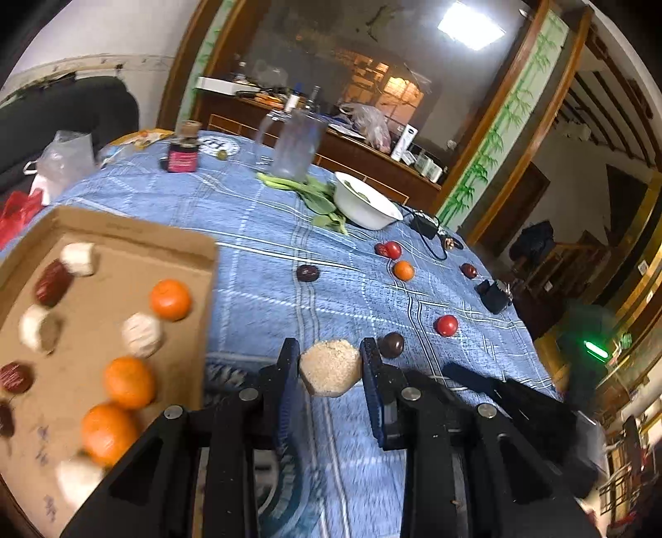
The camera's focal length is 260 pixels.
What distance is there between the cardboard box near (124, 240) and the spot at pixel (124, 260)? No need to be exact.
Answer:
2 cm
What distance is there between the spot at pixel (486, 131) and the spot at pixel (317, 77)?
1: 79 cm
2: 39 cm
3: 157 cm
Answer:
1
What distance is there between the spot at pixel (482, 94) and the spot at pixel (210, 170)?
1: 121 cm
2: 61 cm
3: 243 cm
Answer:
1
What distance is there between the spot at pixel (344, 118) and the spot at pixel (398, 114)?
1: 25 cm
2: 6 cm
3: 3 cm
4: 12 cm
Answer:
1
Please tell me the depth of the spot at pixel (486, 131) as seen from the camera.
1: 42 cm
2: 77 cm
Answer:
2
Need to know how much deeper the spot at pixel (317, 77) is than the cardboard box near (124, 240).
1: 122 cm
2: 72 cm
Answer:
2
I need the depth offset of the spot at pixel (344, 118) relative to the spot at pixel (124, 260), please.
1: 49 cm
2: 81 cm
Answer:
2
